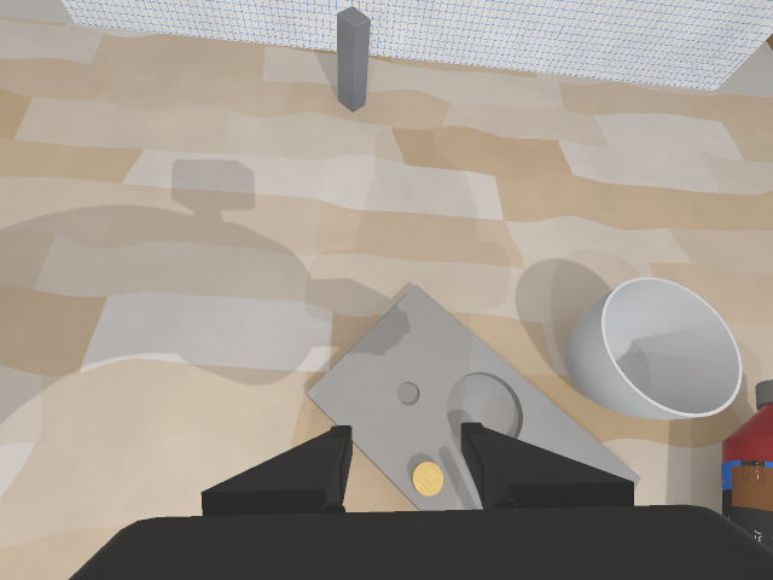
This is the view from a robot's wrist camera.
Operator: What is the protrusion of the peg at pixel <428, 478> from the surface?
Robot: 0.006 m
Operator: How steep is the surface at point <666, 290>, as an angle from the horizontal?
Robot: 88°
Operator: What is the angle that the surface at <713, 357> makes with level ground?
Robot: 87°
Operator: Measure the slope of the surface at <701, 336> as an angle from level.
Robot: 86°
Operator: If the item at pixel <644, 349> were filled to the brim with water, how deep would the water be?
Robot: 0.049 m
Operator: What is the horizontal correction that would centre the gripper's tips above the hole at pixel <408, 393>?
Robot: 0.031 m
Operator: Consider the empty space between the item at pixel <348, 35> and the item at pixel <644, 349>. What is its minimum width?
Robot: 0.228 m
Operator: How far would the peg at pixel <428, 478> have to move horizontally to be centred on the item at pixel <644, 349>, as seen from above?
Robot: 0.133 m
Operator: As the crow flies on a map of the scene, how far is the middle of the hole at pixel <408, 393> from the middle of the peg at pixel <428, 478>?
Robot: 0.043 m
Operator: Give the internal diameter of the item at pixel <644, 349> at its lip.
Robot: 0.069 m
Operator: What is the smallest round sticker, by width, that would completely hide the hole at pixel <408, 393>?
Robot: 0.013 m
